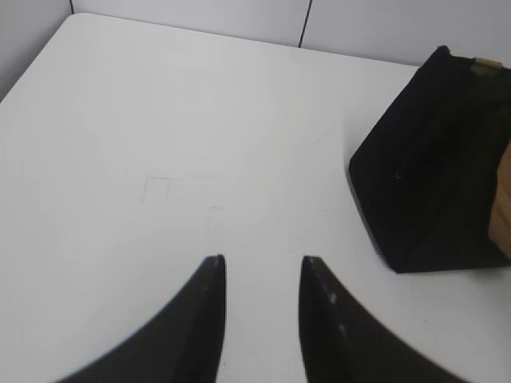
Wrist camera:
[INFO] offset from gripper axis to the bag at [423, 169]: right 6.0 inches and down 1.9 inches
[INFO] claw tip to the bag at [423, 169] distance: 11.8 inches
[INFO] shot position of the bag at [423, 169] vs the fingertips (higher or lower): higher
